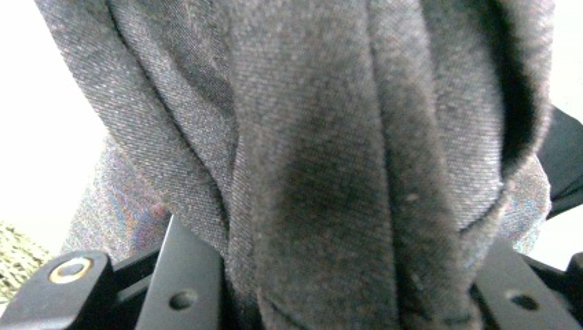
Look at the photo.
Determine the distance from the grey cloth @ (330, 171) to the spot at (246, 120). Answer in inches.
About 0.8 inches.
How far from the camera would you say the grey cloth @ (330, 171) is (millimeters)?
About 56 millimeters.
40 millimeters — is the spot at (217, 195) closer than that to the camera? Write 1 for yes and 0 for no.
0
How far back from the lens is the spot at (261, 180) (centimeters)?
About 6.0 centimeters.
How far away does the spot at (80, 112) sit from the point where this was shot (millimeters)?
About 182 millimeters.
